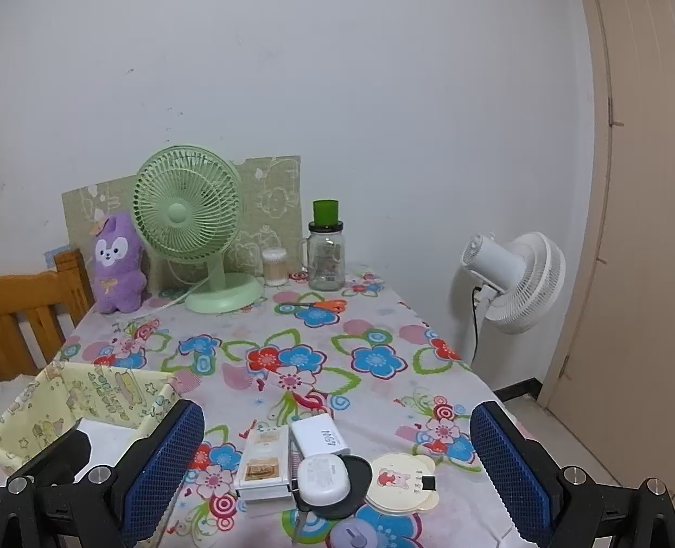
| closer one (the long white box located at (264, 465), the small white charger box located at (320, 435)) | the long white box |
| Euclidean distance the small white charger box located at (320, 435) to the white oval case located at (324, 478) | 66 millimeters |
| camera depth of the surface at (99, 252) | 598 millimeters |
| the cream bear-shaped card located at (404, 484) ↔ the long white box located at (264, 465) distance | 133 millimeters |
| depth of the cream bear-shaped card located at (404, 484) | 263 millimeters |
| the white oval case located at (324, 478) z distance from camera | 244 millimeters |
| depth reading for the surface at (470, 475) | 270 millimeters |
